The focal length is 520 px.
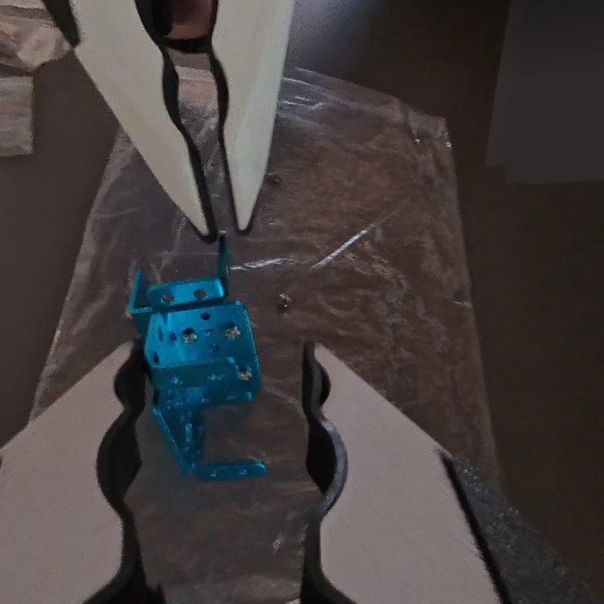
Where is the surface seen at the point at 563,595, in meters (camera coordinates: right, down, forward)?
(0.035, 0.040, 0.069)

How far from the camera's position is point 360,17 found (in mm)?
379

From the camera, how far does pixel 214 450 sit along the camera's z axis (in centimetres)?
18.2

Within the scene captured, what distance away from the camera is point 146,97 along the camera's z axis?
0.160 metres

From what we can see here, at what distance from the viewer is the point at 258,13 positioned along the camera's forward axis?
16.2 cm

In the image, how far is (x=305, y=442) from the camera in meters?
0.192

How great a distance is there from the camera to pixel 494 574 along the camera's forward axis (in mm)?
71

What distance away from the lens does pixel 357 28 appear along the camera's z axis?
0.371 meters

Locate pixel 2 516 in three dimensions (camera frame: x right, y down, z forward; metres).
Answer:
(-0.046, 0.033, 0.070)

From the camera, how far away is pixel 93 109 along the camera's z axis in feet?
0.920

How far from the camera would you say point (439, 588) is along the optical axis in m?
0.067

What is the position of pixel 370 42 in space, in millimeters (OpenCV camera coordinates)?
(37, -151, 363)
